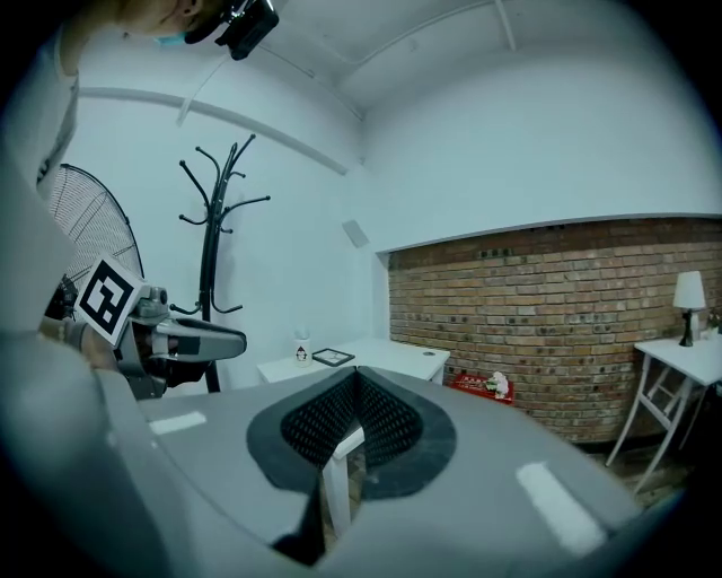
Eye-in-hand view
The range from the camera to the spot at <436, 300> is 107.6 cm.
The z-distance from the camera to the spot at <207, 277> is 46.5 cm.
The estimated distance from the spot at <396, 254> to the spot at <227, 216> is 112.8 cm.
